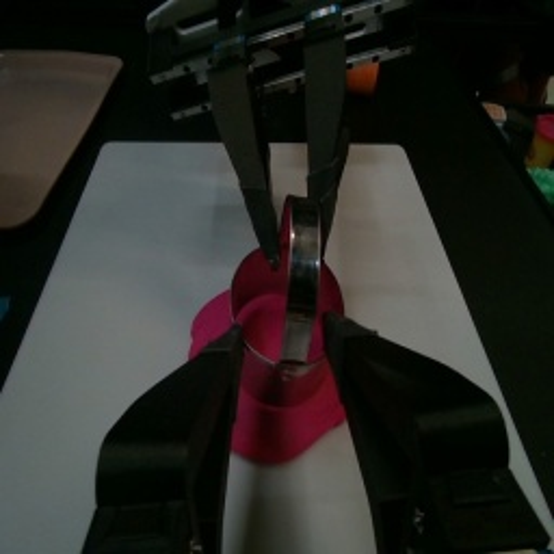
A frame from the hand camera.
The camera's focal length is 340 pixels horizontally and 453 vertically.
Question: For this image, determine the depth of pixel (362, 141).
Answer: That's 0.318 m.

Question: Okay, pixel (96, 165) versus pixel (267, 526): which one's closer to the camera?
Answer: I'd say pixel (267, 526).

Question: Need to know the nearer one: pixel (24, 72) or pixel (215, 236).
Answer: That's pixel (215, 236).

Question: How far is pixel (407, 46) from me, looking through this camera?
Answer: 0.171 m from the camera.

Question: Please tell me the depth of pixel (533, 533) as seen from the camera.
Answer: 0.063 m or so.

